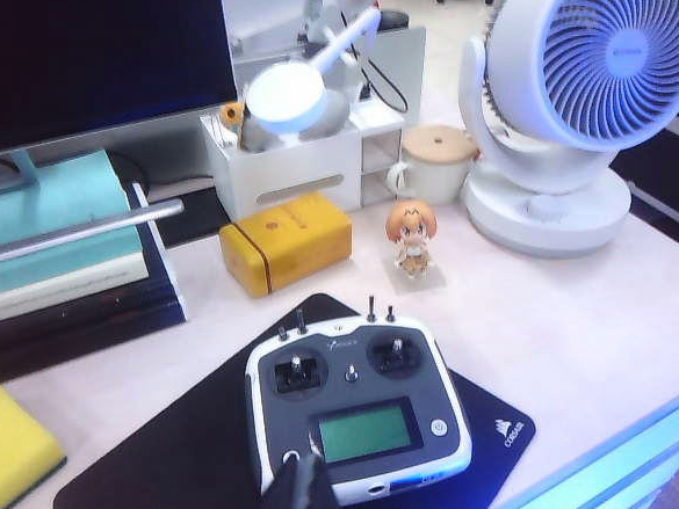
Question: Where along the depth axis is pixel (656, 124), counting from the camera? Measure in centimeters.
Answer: 55.0 centimeters

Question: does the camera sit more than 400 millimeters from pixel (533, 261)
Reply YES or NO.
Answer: YES

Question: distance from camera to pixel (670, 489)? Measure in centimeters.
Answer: 117.2 centimeters

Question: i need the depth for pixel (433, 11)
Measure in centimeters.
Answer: 408.5 centimeters

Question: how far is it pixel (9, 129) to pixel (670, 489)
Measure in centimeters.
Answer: 140.7 centimeters

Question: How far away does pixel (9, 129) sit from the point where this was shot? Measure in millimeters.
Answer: 494 millimeters

